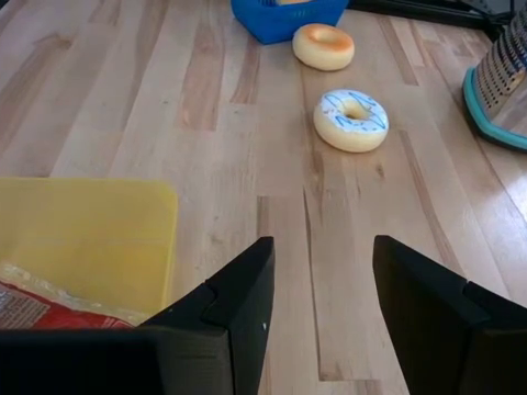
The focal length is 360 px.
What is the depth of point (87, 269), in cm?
25.8
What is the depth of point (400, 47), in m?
0.547
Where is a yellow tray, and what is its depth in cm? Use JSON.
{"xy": [83, 230], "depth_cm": 26.0}
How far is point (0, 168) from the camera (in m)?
0.299
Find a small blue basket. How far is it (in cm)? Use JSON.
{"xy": [271, 21], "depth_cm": 46.3}
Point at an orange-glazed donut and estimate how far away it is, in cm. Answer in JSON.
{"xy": [323, 45], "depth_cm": 45.6}
